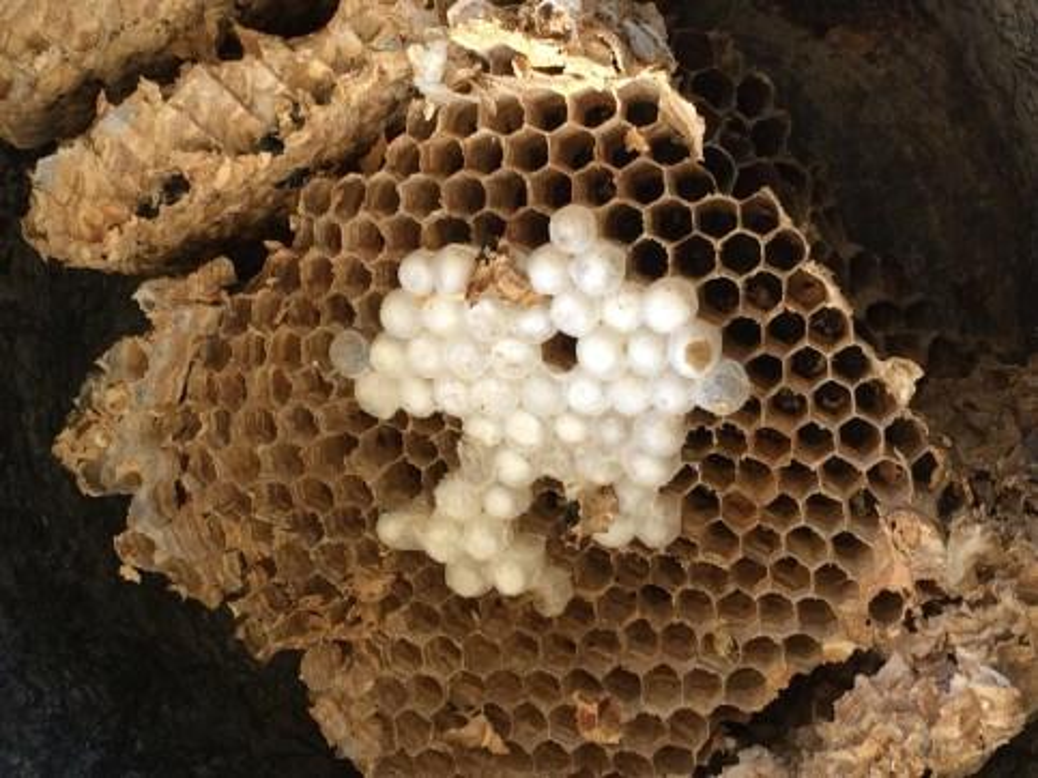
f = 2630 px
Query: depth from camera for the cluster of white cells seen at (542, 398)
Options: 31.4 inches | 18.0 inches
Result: 18.0 inches
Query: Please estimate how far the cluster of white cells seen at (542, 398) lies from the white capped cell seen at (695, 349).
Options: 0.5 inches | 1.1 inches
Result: 1.1 inches
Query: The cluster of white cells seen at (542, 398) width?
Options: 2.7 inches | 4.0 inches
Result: 2.7 inches
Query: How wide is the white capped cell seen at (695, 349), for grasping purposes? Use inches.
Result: 0.4 inches
